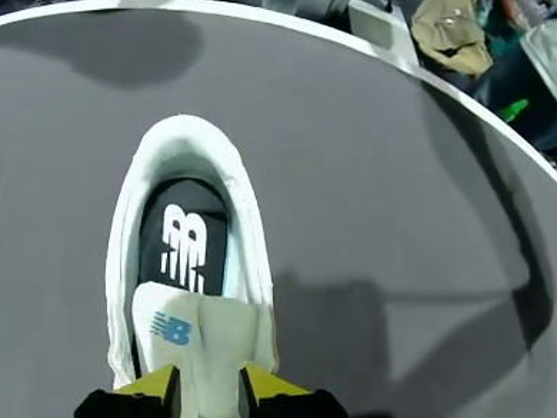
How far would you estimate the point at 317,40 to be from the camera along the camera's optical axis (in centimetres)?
34.3

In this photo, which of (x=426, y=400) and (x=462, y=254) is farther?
(x=462, y=254)

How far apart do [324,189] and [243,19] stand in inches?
9.57

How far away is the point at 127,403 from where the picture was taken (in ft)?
0.218

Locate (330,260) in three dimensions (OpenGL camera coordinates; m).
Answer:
(0.045, -0.043, -0.254)

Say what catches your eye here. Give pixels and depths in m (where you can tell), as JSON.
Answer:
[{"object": "insole", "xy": [180, 237], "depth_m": 0.187}, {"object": "tongue", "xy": [193, 335]}]

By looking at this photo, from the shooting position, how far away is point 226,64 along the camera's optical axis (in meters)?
0.295

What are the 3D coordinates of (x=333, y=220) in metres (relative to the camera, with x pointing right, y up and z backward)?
(0.049, -0.009, -0.266)

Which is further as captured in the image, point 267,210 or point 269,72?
point 269,72

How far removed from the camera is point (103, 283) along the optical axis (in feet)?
0.667

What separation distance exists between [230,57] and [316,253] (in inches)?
8.78

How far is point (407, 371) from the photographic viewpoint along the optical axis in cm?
24.2

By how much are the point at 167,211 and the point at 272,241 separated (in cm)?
9.3

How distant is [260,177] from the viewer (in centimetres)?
26.2

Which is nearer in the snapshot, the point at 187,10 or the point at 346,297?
the point at 346,297

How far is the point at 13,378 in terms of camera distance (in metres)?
0.153

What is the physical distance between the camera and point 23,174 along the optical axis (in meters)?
0.211

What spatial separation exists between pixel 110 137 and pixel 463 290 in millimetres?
392
